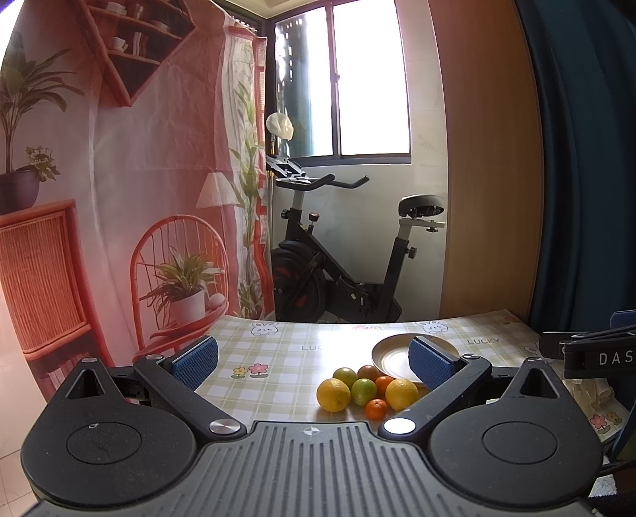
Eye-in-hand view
Q1. What's the depth of pixel (x=524, y=172) in this frame?
A1. 658mm.

Q2. what is distance of pixel (x=402, y=60) to the camera
A2. 1352mm.

Q3. Tell me if pixel (x=373, y=419) is beyond 270mm from the camera.
A3. yes

